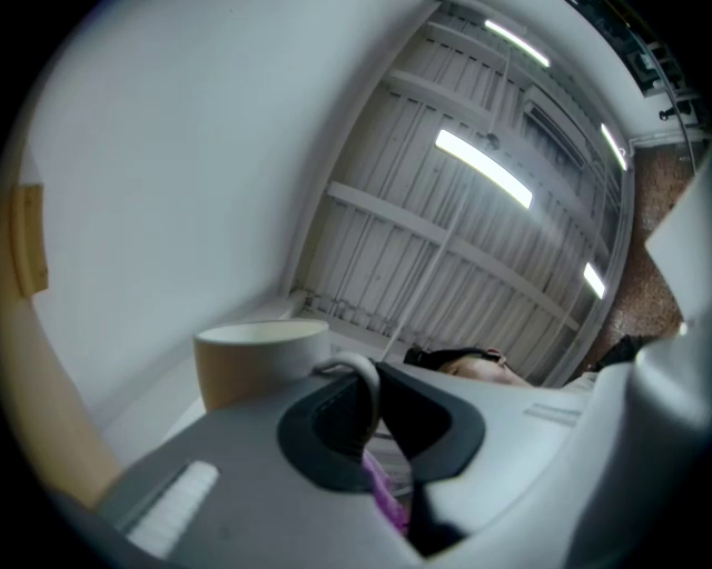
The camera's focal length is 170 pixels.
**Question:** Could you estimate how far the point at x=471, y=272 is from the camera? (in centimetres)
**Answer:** 193.8 centimetres

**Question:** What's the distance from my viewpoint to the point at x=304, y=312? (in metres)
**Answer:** 2.018 metres

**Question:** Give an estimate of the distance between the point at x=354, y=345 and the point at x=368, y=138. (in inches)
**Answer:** 96.9 inches

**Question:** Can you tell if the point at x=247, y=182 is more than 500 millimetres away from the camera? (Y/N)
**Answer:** Y

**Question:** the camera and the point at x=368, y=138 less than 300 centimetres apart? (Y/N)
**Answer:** Y

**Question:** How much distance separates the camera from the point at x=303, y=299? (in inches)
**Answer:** 79.0 inches

